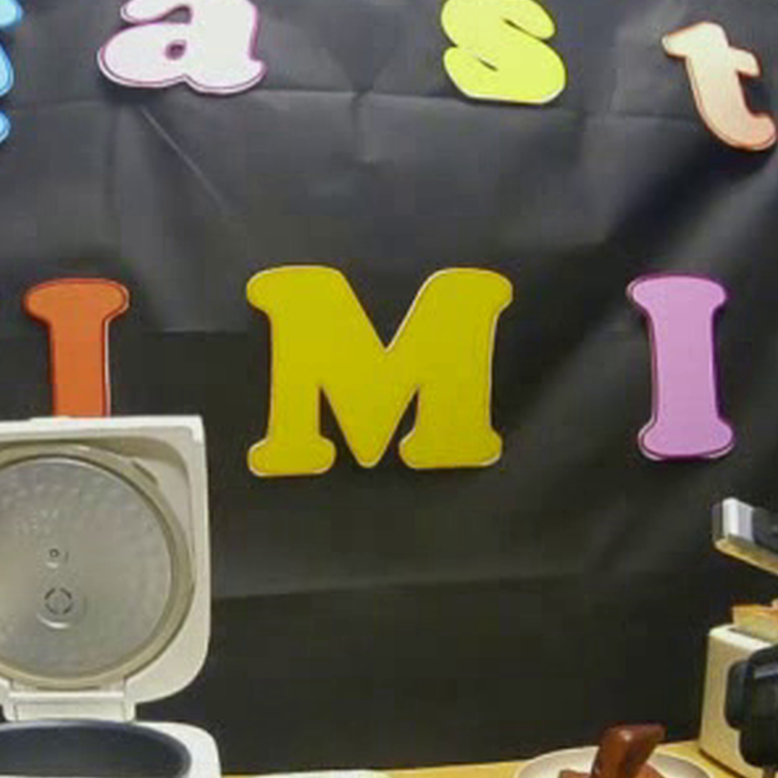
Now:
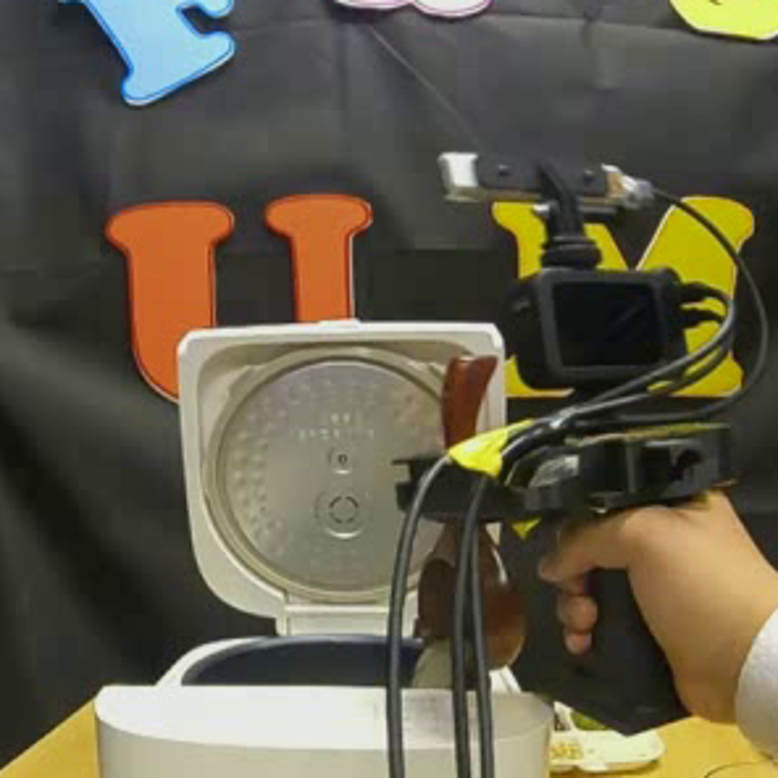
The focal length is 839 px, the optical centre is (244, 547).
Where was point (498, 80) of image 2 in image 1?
[262, 158]
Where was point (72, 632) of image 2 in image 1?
out of view
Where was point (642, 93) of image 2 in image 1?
[406, 165]
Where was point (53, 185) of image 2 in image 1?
out of view
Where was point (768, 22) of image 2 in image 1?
[546, 85]
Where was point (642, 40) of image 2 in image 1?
[413, 111]
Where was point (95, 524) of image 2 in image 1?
out of view
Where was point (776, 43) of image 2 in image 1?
[552, 107]
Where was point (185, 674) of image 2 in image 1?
out of view
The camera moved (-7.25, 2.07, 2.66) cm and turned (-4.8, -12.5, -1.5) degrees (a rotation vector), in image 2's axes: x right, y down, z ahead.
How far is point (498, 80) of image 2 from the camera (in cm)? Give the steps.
Same point in image 1: (262, 158)
Lens distortion: too large to triangulate
Depth by eye ≈ 81.3 cm
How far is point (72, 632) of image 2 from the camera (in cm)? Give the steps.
Same point in image 1: out of view, so can't triangulate
Depth by eye ≈ 102.0 cm
